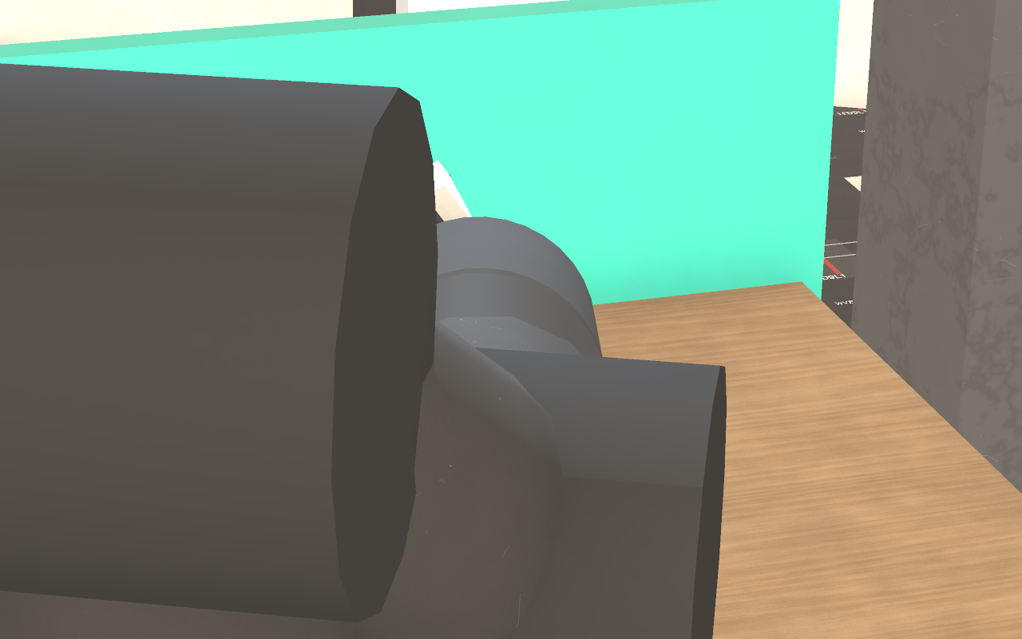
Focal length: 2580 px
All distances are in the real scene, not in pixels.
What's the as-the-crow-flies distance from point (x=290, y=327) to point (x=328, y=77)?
~33 inches
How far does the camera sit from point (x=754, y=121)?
~52 inches
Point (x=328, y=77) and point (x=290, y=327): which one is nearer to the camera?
point (x=290, y=327)
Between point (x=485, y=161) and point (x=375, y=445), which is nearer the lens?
point (x=375, y=445)
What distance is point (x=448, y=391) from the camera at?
~20 inches
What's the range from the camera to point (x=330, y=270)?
~16 inches
